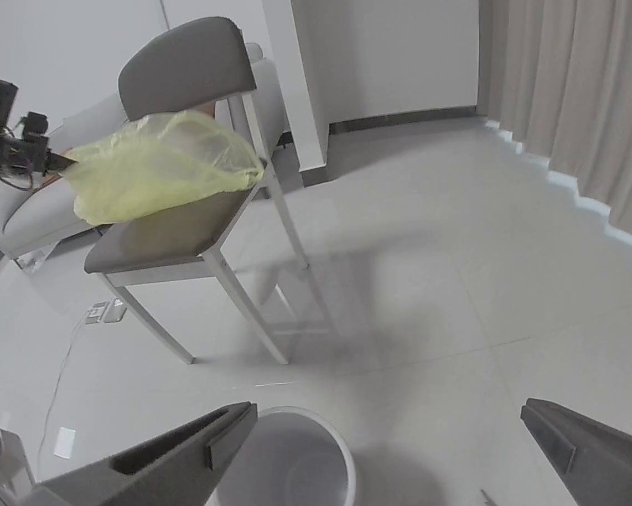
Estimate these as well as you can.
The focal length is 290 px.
distance between the surface at (190, 230) and the surface at (326, 20): 1.73 meters
lens-to-surface at (294, 504) distance: 0.49 meters
the surface at (303, 452) depth (from camera): 0.55 meters
depth reading for the surface at (423, 343): 0.69 meters
